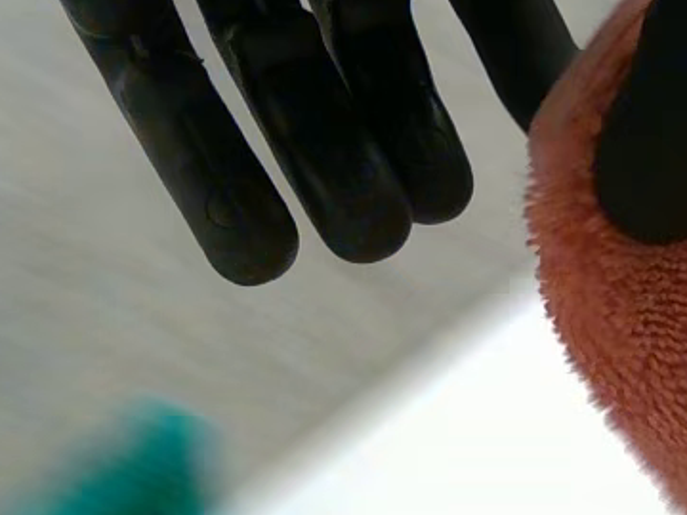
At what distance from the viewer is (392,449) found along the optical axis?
0.538 meters

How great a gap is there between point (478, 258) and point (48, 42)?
35.3cm

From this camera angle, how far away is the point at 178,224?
55.0 cm

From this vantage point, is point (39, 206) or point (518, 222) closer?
point (39, 206)

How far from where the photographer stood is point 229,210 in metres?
0.129

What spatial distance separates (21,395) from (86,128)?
181mm

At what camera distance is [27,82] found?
0.524 m

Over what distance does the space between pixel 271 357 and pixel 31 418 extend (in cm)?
16.0

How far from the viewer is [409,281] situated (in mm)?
605

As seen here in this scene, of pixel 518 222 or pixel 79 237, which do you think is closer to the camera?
pixel 79 237

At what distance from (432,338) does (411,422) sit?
7.8 cm

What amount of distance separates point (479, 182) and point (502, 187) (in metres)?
0.023

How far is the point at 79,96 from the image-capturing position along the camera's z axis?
53.3cm

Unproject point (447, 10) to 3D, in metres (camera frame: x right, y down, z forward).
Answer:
(0.088, -0.209, 0.628)

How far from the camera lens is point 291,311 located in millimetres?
572

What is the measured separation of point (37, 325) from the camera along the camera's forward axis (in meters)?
0.518

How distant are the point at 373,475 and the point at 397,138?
414 millimetres

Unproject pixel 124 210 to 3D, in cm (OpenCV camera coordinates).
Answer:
(-14.7, -3.2, 53.8)

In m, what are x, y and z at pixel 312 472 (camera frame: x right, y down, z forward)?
(-0.023, 0.162, 0.571)

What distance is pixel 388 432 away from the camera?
574 millimetres
